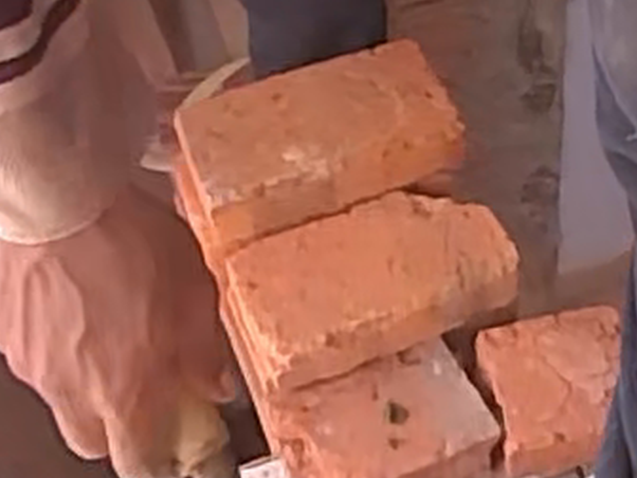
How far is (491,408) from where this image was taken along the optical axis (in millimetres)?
888

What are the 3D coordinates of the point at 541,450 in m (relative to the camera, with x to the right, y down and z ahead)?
(0.159, 0.152, 0.861)

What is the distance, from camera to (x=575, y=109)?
2.756 metres

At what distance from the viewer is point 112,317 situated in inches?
19.32

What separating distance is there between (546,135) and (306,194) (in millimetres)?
1961

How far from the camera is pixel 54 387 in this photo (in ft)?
1.645

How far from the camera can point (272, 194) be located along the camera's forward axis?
91.4 centimetres

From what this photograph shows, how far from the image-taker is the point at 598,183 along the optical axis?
273.8 centimetres

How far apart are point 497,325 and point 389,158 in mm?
155

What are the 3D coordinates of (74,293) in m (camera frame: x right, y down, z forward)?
(-0.093, 0.021, 0.488)

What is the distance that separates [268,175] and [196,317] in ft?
1.334

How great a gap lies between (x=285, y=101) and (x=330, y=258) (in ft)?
0.432

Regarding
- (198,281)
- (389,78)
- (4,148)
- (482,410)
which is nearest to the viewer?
(4,148)

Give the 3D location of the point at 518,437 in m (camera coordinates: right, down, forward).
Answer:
(0.143, 0.142, 0.862)

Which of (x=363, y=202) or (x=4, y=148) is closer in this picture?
(x=4, y=148)

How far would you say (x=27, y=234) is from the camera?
0.478m

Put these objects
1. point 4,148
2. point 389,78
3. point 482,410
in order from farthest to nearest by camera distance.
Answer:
point 389,78 > point 482,410 > point 4,148

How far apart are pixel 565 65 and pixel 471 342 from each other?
5.748 ft

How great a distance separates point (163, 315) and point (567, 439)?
0.443 m

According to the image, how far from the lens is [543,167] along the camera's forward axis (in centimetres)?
278.0

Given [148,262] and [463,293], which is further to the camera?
[463,293]

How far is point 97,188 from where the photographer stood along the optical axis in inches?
18.85

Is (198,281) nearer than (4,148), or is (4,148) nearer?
(4,148)
